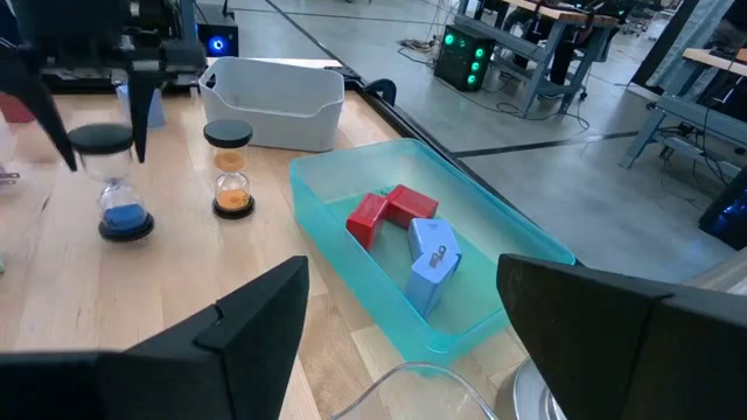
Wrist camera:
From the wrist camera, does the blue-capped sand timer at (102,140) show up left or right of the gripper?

left

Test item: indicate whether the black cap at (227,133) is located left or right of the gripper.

left

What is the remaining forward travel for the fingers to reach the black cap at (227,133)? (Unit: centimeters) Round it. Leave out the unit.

27

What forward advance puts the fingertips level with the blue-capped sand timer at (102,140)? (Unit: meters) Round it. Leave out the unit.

0.21

